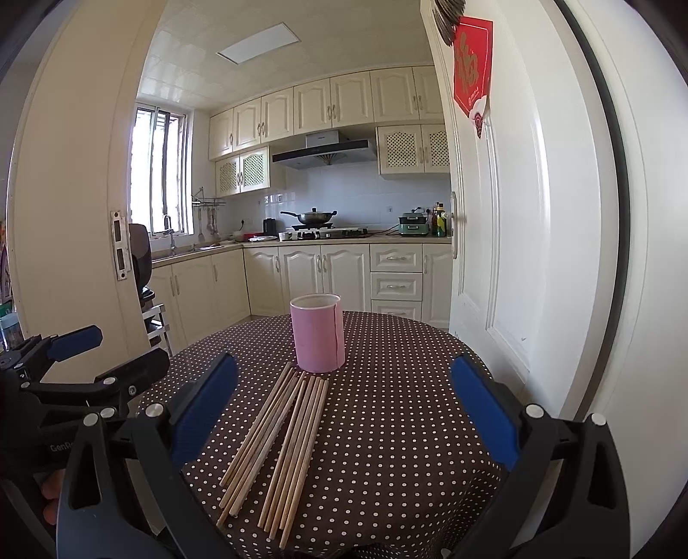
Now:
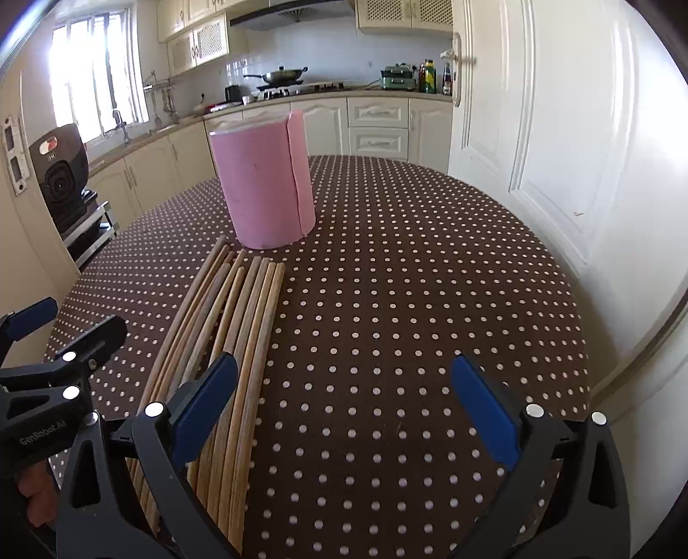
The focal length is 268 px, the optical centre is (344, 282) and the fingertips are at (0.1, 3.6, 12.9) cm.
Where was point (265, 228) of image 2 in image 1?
[317, 361]
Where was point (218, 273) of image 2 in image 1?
[289, 384]
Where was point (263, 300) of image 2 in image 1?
[318, 400]
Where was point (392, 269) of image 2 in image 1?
[394, 388]
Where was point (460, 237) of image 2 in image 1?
[443, 371]
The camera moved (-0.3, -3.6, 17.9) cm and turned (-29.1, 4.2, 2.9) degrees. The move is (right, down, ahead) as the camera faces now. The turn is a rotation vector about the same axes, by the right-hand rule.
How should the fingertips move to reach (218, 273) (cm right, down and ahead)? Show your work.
Match in image 1: (289, 384)
Lens distortion: too large to triangulate
Depth ≈ 19.2 cm
Right of the camera ≈ -9.8 cm
Down from the camera ≈ -0.7 cm
Offset = (right, down, depth) − fingertips = (-9.8, -0.7, 19.2) − (0.1, 3.6, 12.9) = (-9.9, -4.3, 6.3) cm
Would closing now pinch that exact spot? no
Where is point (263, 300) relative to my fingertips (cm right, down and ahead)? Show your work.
Match in image 1: (318, 400)
Lens distortion: too large to triangulate
Depth ≈ 16.8 cm
Right of the camera ≈ -5.3 cm
Down from the camera ≈ 1.2 cm
Offset = (right, down, depth) − fingertips = (-5.3, 1.2, 16.8) − (0.1, 3.6, 12.9) = (-5.4, -2.4, 3.9) cm
Would closing now pinch that exact spot? no
